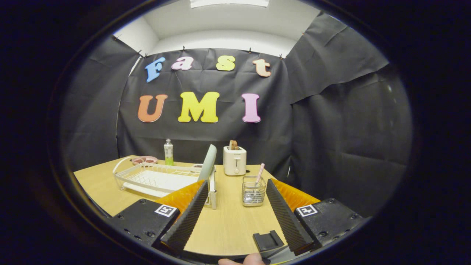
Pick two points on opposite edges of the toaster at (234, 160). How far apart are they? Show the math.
True size ≈ 12.8 cm
Edges: (223, 160), (246, 160)
Size in pixels = 246 - 223 = 23 px
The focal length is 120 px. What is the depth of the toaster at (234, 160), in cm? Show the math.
Distance from the camera = focal length · true size / size in pixels = 120 · 12.8 / 23 = 66.8 cm
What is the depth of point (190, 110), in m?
0.921
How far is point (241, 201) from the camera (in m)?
0.341
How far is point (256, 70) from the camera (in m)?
1.029
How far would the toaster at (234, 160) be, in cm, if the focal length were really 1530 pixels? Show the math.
Distance from the camera = focal length · true size / size in pixels = 1530 · 12.8 / 23 = 851.5 cm
